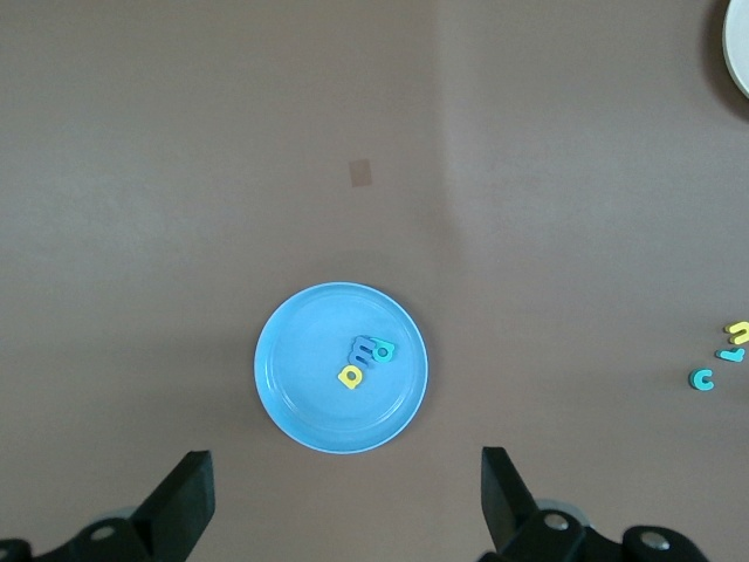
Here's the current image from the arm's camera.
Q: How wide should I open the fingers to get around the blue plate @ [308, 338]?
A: 0.197 m
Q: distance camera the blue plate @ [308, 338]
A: 0.532 m
